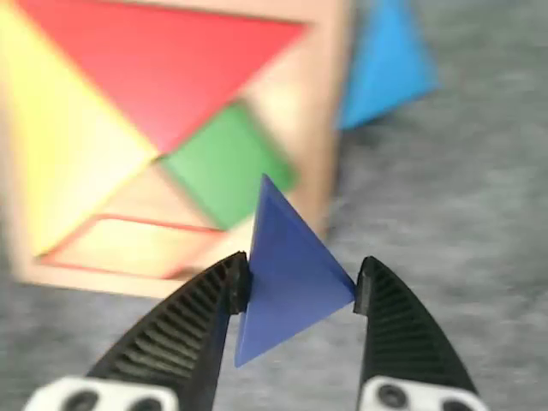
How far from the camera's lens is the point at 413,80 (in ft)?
0.41

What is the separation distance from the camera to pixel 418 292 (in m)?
0.17

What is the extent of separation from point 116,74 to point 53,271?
0.286 ft

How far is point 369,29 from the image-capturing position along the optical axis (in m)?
0.13

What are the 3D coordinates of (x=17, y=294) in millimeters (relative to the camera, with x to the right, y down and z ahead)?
(-117, 43, 181)

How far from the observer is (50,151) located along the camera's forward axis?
14.3 centimetres

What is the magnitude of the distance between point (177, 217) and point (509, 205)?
0.421 ft

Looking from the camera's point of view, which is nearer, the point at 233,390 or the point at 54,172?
the point at 54,172

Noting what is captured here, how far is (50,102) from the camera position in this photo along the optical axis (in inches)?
5.38

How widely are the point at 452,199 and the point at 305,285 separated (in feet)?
0.25

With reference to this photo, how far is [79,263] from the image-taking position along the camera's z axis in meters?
0.16

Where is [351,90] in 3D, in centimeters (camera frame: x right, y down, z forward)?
(2.7, -3.7, 13.1)

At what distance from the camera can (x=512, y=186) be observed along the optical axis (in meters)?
0.15

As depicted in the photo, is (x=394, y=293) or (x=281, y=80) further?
(x=281, y=80)

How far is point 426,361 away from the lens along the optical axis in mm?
82

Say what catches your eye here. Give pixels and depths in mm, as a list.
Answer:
- dark blue triangle [287, 257]: 111 mm
- wooden tray [336, 103]: 132 mm

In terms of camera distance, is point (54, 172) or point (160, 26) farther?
point (54, 172)

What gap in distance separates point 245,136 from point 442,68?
72 millimetres
